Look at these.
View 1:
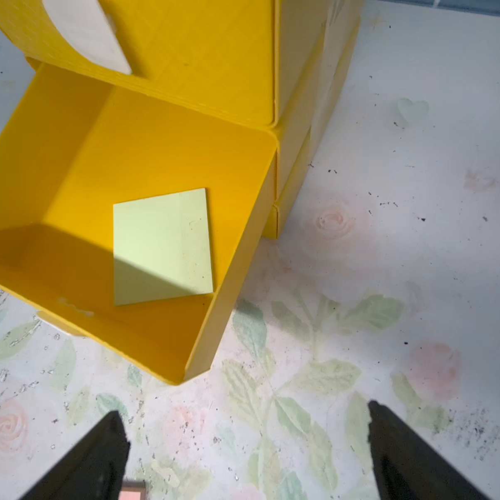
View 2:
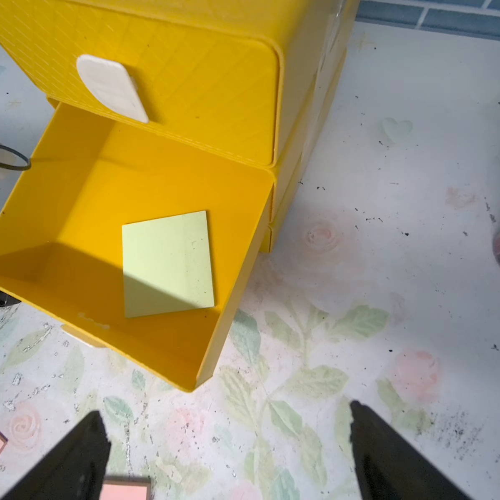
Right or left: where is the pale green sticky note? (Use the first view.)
left
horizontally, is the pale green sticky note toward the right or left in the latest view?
left
